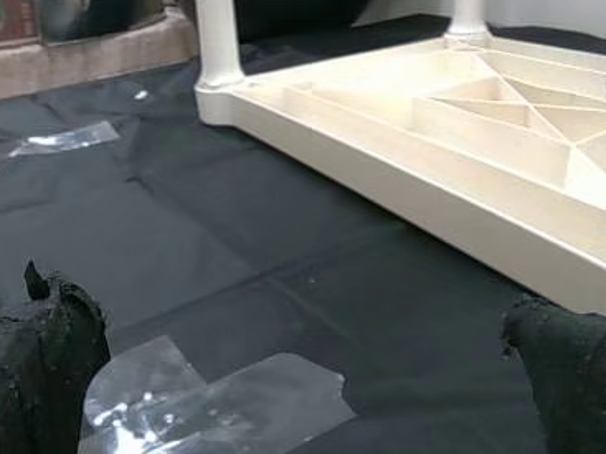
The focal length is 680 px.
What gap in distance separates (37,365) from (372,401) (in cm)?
25.3

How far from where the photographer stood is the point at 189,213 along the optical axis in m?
0.51

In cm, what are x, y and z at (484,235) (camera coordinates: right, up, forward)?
(10.6, -0.5, 40.3)

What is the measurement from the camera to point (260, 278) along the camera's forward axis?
1.371 ft

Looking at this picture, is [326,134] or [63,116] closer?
[326,134]

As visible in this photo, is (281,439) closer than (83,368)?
No

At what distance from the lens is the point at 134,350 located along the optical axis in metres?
0.36

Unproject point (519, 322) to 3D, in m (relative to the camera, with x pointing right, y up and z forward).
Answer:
(0.033, -0.015, 0.106)

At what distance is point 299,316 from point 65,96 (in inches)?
22.98

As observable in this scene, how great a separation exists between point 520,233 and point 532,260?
0.02 metres

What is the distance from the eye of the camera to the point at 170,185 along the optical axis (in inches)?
21.92

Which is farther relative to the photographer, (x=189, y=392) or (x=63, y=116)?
(x=63, y=116)

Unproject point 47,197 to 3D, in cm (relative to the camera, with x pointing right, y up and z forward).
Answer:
(-21.3, 2.5, 55.0)

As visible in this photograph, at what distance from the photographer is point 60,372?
84mm

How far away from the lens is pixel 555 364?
0.09 m

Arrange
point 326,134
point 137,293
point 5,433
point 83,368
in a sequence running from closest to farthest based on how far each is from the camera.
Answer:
point 5,433 < point 83,368 < point 137,293 < point 326,134

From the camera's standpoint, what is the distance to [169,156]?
0.62m

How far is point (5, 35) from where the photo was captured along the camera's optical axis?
114.5cm

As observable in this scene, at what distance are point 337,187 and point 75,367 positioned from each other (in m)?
0.45

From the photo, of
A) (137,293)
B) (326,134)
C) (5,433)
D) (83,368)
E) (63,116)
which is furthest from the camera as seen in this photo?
(63,116)

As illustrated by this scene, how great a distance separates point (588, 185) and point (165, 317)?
0.967ft

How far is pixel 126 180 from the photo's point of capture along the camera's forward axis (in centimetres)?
57.0
